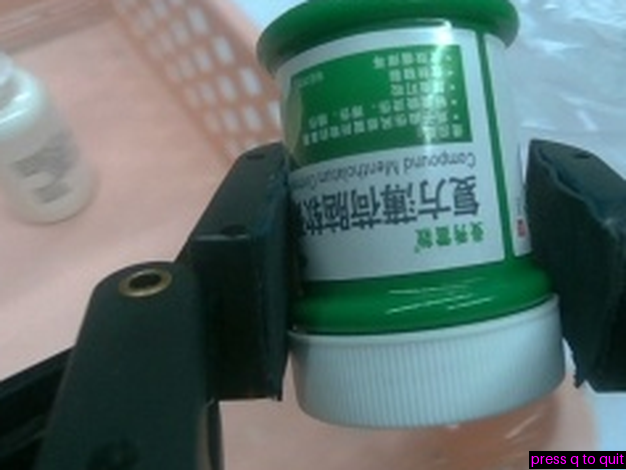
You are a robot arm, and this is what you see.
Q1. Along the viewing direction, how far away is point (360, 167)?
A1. 3 inches

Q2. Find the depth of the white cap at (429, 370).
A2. 3 inches

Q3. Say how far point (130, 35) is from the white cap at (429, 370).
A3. 9 inches

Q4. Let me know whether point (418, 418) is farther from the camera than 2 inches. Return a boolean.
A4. true

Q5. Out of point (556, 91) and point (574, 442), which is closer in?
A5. point (574, 442)

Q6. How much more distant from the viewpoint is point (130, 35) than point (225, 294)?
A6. 7 inches

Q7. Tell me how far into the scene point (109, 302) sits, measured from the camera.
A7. 3 inches

